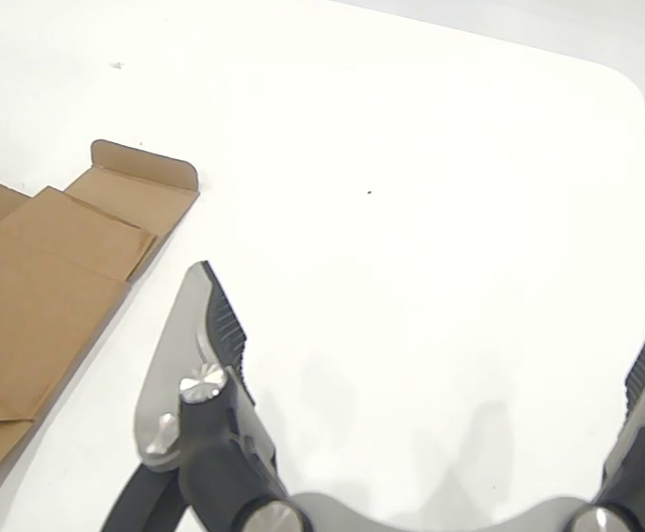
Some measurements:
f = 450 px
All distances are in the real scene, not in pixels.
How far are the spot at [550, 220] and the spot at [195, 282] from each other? approx. 0.282 metres
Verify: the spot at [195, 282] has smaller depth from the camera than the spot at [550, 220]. yes
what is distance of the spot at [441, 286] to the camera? approx. 0.284 metres
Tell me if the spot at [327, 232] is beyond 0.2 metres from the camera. yes
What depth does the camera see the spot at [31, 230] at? approx. 0.305 metres
